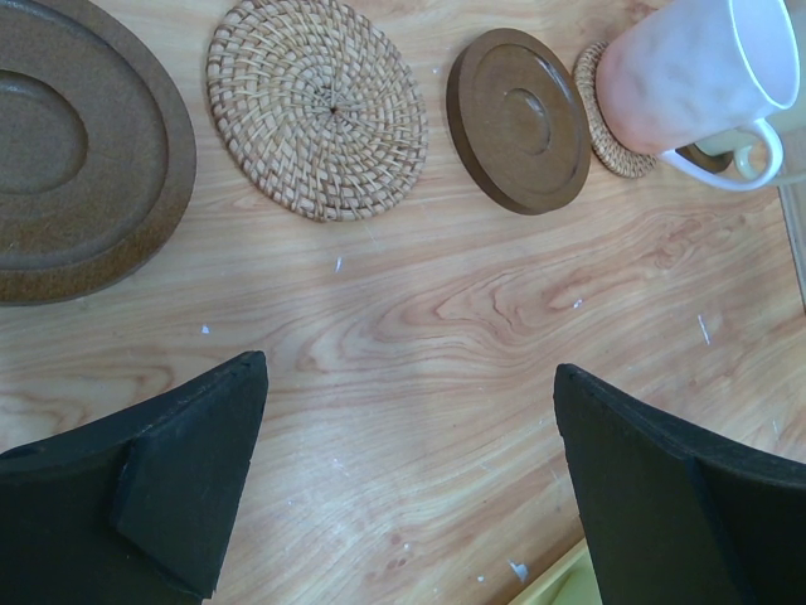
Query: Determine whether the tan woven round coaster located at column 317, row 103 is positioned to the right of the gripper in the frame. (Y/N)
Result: N
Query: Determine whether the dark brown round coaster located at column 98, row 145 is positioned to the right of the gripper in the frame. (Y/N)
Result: N
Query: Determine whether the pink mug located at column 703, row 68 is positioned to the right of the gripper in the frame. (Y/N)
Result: Y
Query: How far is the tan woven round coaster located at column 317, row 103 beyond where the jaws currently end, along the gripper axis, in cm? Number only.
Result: 12.9
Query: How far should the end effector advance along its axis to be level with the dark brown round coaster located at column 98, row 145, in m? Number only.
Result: 0.067
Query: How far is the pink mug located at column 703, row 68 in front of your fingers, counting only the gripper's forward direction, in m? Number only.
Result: 0.199
